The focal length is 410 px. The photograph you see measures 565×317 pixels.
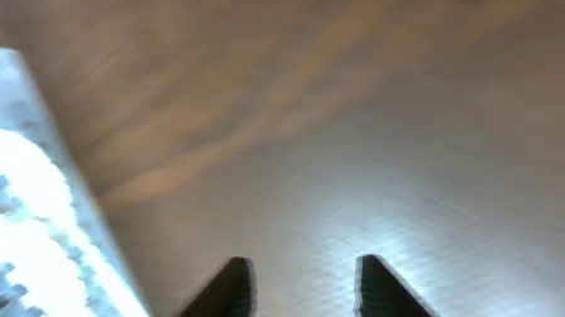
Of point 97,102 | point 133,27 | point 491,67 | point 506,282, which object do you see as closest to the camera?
point 491,67

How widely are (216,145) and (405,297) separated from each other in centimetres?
17.1

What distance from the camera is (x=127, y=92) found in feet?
0.78

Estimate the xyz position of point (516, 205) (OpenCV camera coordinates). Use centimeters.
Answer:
(10.9, 2.2, 18.8)

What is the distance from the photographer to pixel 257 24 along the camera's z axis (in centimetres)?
20.3

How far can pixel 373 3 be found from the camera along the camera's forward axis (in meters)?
0.18

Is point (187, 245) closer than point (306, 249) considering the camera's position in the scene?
No

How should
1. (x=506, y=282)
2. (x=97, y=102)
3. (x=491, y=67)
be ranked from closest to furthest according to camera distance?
(x=491, y=67)
(x=506, y=282)
(x=97, y=102)

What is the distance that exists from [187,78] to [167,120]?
2.8 centimetres

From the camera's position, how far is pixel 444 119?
0.19 meters

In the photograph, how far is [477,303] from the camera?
0.21 m

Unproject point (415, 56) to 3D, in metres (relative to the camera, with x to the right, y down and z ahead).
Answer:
(0.061, -0.047, 0.184)

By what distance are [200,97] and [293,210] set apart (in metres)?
0.08

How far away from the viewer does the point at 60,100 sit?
254 millimetres

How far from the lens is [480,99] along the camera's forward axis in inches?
7.09

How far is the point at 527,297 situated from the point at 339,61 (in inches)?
5.81

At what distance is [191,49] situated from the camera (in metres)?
0.22

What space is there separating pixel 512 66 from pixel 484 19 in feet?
0.08

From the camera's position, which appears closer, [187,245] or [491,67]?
[491,67]

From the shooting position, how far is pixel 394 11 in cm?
18.1

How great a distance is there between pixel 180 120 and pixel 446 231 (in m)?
0.15

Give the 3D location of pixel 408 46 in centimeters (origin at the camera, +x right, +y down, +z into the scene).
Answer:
(5.8, -5.2, 18.3)

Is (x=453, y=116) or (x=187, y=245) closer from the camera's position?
(x=453, y=116)
